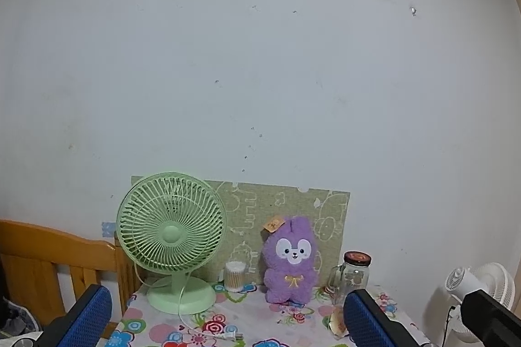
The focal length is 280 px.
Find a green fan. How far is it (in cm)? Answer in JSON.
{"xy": [171, 218], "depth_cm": 51.8}
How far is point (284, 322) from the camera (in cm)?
59.6
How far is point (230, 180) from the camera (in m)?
0.722
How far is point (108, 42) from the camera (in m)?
0.636
